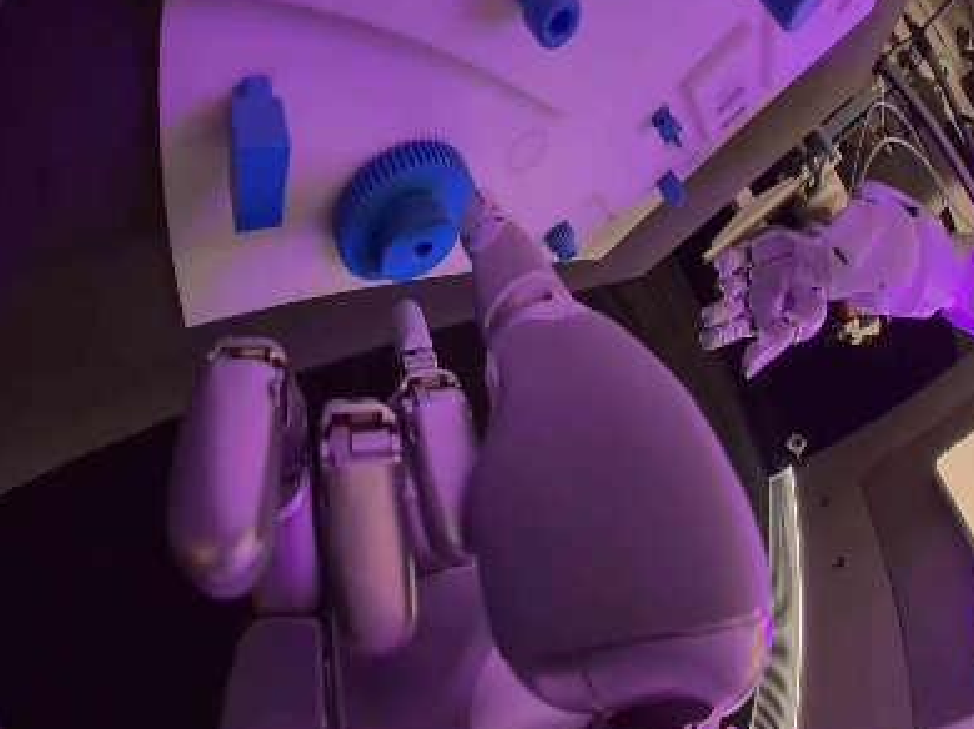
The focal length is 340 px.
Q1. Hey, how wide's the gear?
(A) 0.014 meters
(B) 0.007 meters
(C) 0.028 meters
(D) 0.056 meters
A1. D

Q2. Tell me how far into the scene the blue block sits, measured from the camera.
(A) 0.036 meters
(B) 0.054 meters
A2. B

